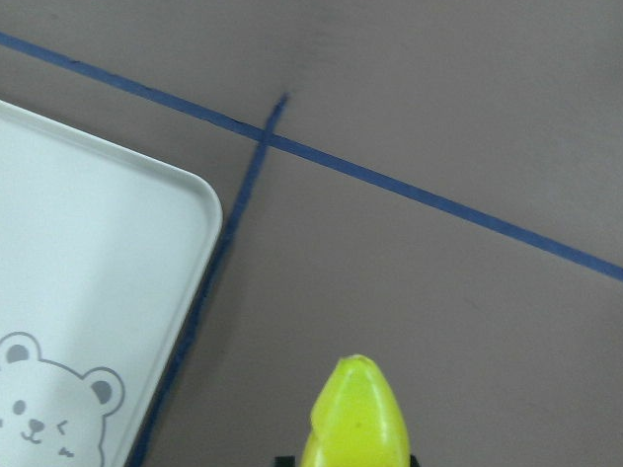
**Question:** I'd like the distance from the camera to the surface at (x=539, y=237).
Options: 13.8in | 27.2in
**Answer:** 13.8in

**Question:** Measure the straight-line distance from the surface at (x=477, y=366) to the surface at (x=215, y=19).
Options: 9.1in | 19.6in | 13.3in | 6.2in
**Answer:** 13.3in

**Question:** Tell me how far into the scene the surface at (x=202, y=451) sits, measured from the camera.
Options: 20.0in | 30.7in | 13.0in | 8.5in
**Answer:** 13.0in

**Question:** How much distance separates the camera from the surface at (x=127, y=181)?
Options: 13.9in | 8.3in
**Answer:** 13.9in

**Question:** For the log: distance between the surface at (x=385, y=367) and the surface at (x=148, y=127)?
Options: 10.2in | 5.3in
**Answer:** 10.2in

